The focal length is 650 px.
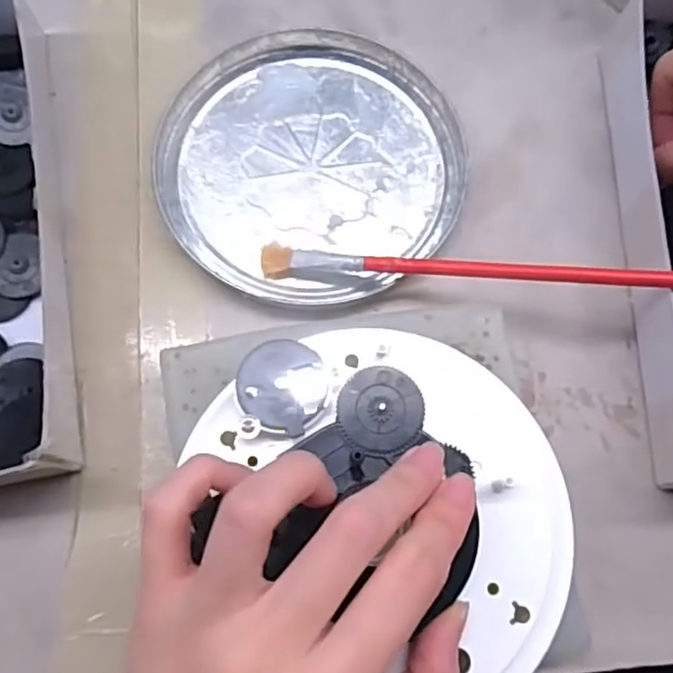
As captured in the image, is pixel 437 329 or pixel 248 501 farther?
pixel 437 329

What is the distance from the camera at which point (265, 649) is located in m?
0.151

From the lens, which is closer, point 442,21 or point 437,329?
point 437,329

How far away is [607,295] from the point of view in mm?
273

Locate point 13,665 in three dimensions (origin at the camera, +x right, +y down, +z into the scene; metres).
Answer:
(-0.114, 0.116, 0.231)

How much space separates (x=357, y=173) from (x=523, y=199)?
7.2 cm

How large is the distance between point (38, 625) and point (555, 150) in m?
0.279

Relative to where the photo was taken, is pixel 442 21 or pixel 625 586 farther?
pixel 442 21

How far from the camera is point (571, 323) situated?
0.883 ft

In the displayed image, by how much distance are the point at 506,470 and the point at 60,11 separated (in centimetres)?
28.1

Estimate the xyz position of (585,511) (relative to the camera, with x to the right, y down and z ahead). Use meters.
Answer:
(0.093, 0.065, 0.245)

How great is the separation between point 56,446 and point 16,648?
0.072 meters

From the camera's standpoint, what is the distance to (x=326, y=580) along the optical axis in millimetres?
155

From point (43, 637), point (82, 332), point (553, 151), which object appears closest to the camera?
point (43, 637)

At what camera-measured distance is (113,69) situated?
295 mm

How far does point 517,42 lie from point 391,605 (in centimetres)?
26.0

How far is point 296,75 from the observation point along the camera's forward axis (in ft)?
0.971

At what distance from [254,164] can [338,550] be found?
184mm

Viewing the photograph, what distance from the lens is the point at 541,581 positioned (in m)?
0.201

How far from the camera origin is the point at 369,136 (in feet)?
0.955

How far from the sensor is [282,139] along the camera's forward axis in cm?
28.9

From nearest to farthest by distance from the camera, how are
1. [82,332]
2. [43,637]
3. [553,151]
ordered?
[43,637] → [82,332] → [553,151]

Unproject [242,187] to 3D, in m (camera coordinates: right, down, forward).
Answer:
(-0.040, -0.064, 0.282)
